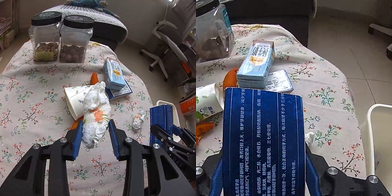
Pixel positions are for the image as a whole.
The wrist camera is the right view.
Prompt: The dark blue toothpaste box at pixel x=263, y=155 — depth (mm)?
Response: 83 millimeters

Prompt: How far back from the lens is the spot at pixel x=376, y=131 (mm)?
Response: 327 millimeters

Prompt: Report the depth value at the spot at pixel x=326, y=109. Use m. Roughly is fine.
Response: 0.27 meters

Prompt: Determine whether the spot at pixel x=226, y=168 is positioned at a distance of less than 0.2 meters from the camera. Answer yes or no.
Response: yes

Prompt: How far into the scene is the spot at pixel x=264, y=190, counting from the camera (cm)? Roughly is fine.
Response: 8 centimeters

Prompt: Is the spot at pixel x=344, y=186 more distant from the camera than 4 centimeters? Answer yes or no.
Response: yes

